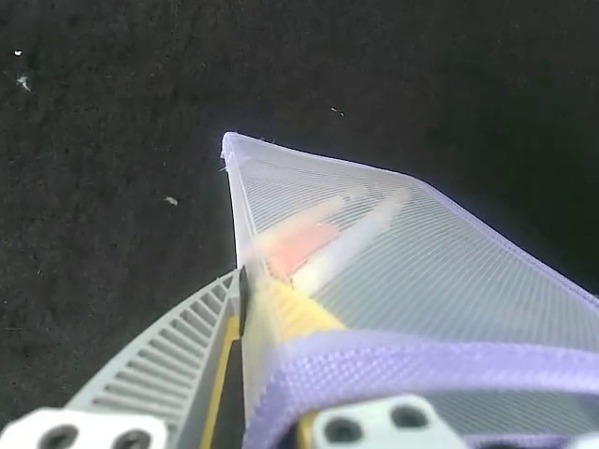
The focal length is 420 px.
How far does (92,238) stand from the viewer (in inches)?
10.58

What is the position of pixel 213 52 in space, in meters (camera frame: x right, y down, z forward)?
(-0.047, -0.104, 0.267)

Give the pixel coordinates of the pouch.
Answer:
(421, 281)

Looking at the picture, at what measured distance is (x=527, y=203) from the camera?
29.5 centimetres

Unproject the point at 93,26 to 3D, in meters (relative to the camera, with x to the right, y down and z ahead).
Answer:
(-0.119, -0.116, 0.259)

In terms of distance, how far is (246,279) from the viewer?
5.35 inches

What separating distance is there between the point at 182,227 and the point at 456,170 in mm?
186

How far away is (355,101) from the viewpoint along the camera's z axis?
0.912 feet

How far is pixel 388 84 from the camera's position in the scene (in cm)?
27.9

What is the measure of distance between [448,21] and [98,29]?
0.725 ft

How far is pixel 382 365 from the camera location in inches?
3.36

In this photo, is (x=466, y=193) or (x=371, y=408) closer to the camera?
(x=371, y=408)

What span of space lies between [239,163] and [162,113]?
0.060 metres

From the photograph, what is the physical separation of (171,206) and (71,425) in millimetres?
209

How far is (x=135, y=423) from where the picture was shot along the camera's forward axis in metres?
0.072

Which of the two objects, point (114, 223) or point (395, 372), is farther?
point (114, 223)

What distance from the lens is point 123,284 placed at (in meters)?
0.273

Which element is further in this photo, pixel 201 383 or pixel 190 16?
pixel 190 16
